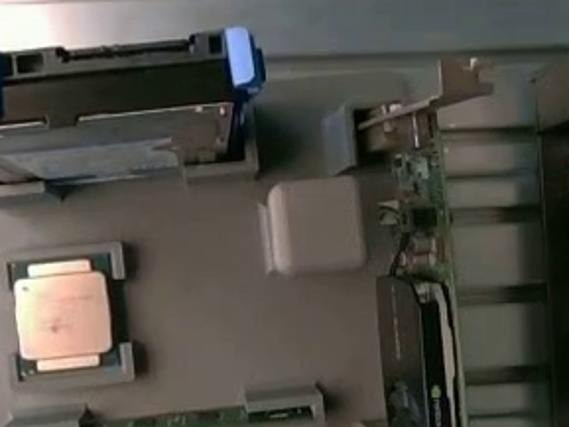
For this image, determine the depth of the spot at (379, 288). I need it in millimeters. about 345 millimeters
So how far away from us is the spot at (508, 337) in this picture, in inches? about 15.3 inches
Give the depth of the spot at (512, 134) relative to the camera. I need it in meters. about 0.396 meters
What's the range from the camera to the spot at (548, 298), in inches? about 15.3 inches
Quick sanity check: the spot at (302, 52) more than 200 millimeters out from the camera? yes
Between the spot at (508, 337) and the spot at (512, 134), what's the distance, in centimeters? about 10.1 centimeters
